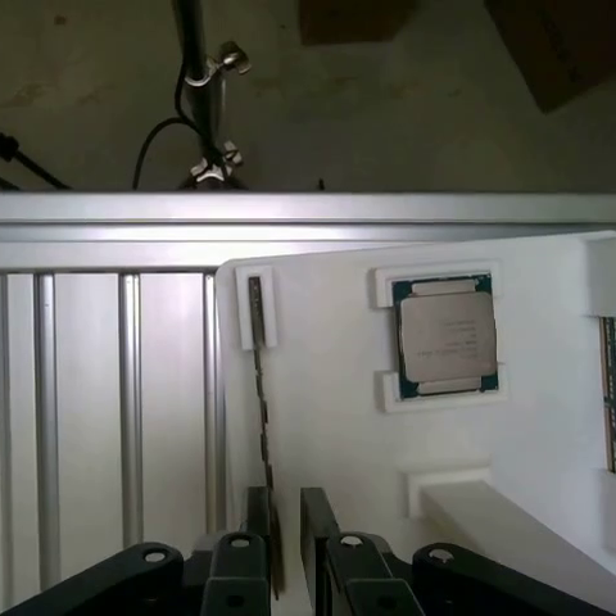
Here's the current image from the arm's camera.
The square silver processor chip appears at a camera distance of 0.22 meters.
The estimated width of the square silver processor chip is 0.04 meters.
